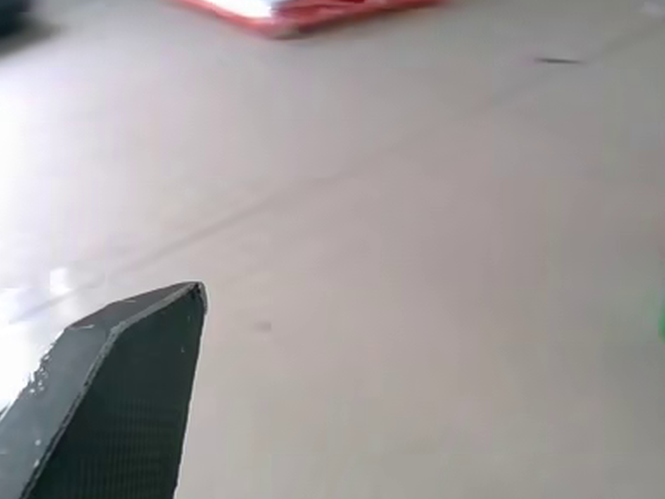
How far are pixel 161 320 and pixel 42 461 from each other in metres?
0.03

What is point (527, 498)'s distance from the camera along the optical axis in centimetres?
19.0

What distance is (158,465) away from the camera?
3.24 inches

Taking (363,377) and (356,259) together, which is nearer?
(363,377)

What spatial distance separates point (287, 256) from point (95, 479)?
0.24 metres

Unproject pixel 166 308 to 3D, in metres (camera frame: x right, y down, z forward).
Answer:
(-0.021, 0.008, 0.089)

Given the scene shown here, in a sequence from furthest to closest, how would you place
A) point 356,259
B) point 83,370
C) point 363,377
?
point 356,259
point 363,377
point 83,370

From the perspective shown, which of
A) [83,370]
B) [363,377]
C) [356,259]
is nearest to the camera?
[83,370]

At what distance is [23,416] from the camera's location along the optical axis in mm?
67

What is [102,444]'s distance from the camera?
0.228 ft

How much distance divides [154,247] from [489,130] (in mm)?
210

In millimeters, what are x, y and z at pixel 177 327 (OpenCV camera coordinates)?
(-21, 10, 93)

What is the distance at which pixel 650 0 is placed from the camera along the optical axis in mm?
636

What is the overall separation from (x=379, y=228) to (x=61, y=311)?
144mm

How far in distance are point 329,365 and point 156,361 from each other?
6.50 inches

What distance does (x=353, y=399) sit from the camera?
229 millimetres

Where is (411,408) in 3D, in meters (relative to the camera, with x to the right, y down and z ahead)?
(0.027, 0.053, 0.224)

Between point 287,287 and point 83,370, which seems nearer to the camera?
point 83,370

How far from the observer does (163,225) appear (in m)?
0.34

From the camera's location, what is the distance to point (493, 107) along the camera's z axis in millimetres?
439

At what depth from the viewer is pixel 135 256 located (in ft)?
1.05

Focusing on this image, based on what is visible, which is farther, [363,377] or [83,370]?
[363,377]

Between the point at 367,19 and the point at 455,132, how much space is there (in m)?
0.26
